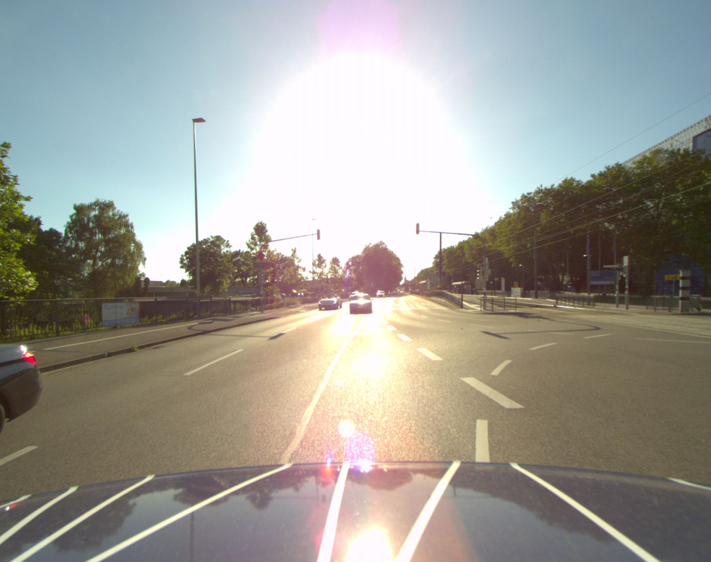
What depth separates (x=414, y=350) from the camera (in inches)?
361

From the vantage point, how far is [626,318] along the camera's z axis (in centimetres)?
1738

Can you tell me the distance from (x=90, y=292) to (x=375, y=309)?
121 ft

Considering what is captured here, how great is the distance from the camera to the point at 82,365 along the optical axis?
25.1 ft

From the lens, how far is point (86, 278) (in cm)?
4102

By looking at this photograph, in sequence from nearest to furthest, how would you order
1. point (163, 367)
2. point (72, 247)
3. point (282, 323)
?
point (163, 367), point (282, 323), point (72, 247)

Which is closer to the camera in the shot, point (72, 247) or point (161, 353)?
point (161, 353)

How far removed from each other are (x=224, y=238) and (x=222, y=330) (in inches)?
2309

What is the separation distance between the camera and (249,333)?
14054 millimetres

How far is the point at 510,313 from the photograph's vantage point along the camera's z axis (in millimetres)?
21567

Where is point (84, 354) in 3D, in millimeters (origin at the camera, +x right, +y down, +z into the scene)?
(-7630, 2065, 8820)

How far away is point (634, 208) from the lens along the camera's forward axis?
4586 centimetres

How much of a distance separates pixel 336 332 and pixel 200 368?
6518 millimetres

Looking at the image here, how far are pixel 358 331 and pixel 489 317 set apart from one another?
9385 millimetres

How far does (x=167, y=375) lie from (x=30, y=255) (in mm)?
38251

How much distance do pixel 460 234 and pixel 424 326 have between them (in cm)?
1129

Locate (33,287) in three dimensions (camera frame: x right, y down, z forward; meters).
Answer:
(-10.74, 0.23, 10.52)

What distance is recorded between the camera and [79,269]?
40.3 m

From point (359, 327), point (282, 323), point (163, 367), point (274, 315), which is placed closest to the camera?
point (163, 367)

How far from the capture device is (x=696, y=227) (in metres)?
37.9

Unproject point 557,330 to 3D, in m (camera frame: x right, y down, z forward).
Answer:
(7.76, 1.97, 12.76)

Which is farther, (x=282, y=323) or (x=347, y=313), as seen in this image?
(x=347, y=313)

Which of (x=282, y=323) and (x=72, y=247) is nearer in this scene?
(x=282, y=323)
